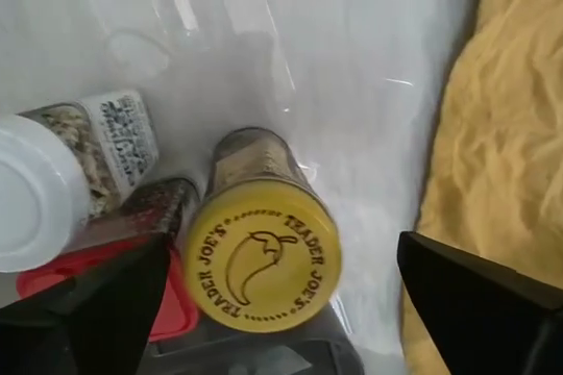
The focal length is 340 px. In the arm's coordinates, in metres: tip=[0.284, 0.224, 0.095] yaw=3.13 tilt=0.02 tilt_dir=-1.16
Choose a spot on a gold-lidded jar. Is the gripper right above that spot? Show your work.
Gold-lidded jar: pixel (260, 259)
Where the gripper would land: (288, 246)
Offset right in the image ≈ -0.009 m
Offset up in the image ≈ 0.000 m
Image right, in the arm's axes = (cos(yaw), sin(yaw)) = (cos(3.13), sin(3.13)) = (-1.000, 0.012)
Image up, in the arm's axes = (-sin(yaw), cos(yaw)) = (-0.012, -1.000)
Move = offset right × image right + offset up × image up = -0.009 × (-1.000, 0.012) + 0.000 × (-0.012, -1.000) = (0.009, 0.000) m
New position = tip + move = (0.284, 0.224) + (0.009, 0.000) = (0.293, 0.224) m
Length of the move = √(0.009² + 0.000²) = 0.009 m
Lined up (within 0.02 m)? 0.009 < 0.02, so yes
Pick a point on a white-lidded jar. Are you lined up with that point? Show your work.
White-lidded jar: pixel (0, 193)
Where the gripper would land: (288, 246)
Offset right in the image ≈ -0.080 m
Offset up in the image ≈ 0.022 m
Image right, in the arm's axes = (cos(yaw), sin(yaw)) = (cos(3.13), sin(3.13)) = (-1.000, 0.012)
Image up, in the arm's axes = (-sin(yaw), cos(yaw)) = (-0.012, -1.000)
Move = offset right × image right + offset up × image up = -0.080 × (-1.000, 0.012) + 0.022 × (-0.012, -1.000) = (0.080, -0.023) m
New position = tip + move = (0.284, 0.224) + (0.080, -0.023) = (0.364, 0.201) m
Length of the move = √(0.080² + (-0.023)²) = 0.083 m
Lined up (within 0.02 m)? 0.083 ≥ 0.02, so no
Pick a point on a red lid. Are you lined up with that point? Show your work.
Red lid: pixel (174, 307)
Where the gripper would land: (288, 246)
Offset right in the image ≈ -0.044 m
Offset up in the image ≈ -0.040 m
Image right, in the arm's axes = (cos(yaw), sin(yaw)) = (cos(3.13), sin(3.13)) = (-1.000, 0.012)
Image up, in the arm's axes = (-sin(yaw), cos(yaw)) = (-0.012, -1.000)
Move = offset right × image right + offset up × image up = -0.044 × (-1.000, 0.012) + (-0.040) × (-0.012, -1.000) = (0.044, 0.039) m
New position = tip + move = (0.284, 0.224) + (0.044, 0.039) = (0.328, 0.263) m
Length of the move = √(0.044² + 0.039²) = 0.059 m
Lined up (within 0.02 m)? 0.059 ≥ 0.02, so no
